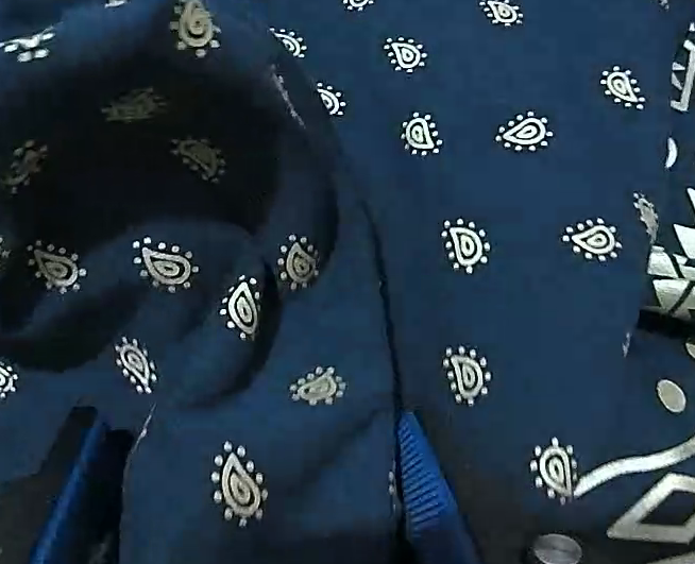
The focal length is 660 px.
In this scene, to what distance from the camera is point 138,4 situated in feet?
0.310

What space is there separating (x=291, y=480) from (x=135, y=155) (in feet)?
0.203

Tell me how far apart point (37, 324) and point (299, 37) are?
0.311ft

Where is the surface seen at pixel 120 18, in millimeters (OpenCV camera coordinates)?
(-35, -42, 94)

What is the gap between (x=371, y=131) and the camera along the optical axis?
0.464 feet

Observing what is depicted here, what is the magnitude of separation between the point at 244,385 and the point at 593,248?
0.073 metres

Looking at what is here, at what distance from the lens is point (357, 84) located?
0.148m

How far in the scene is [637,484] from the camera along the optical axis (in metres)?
0.119

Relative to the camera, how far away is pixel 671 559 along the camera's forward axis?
0.112m

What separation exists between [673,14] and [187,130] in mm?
133

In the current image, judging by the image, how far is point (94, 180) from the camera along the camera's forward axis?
0.110m

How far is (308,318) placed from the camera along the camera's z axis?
0.118 m

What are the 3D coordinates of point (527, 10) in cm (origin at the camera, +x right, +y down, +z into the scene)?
(4.7, -6.7, 15.1)

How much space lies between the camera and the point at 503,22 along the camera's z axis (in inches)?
5.91

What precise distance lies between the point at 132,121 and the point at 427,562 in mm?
85

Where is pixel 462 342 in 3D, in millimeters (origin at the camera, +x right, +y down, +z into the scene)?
(22, 11, 121)

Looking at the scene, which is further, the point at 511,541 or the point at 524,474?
the point at 524,474

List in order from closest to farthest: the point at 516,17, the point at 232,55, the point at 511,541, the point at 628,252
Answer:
the point at 511,541
the point at 232,55
the point at 628,252
the point at 516,17

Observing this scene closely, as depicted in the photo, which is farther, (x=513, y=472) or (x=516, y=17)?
(x=516, y=17)

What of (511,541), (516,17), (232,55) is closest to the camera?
(511,541)

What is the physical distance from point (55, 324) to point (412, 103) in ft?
0.296

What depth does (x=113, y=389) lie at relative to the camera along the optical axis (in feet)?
0.397

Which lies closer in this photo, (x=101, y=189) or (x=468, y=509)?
(x=468, y=509)
